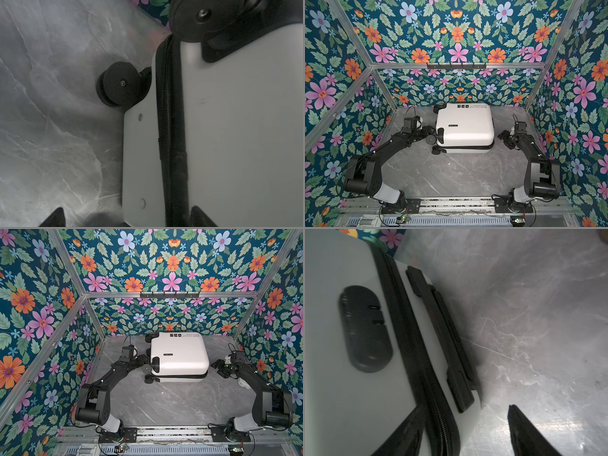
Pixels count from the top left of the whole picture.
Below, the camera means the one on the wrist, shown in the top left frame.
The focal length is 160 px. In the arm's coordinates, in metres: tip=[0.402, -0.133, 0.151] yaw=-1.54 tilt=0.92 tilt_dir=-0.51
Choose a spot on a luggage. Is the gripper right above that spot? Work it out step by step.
Luggage: at (253, 130)
Spot straight below the gripper: (71, 196)
Offset right in the image ≈ 0.074 m
Offset up in the image ≈ 0.051 m
Image right, in the arm's axes = (cos(yaw), sin(yaw)) = (cos(-1.54), sin(-1.54)) = (0.031, -1.000)
Image up, in the arm's axes = (-sin(yaw), cos(yaw)) = (1.000, 0.031)
Move = offset right × image right + offset up × image up = 0.074 × (0.031, -1.000) + 0.051 × (1.000, 0.031) = (0.053, -0.072) m
New position = tip + move = (0.402, -0.133) + (0.053, -0.072) = (0.455, -0.205) m
Length of the move = √(0.053² + (-0.072)²) = 0.089 m
Lined up (within 0.02 m)? 0.089 ≥ 0.02, so no
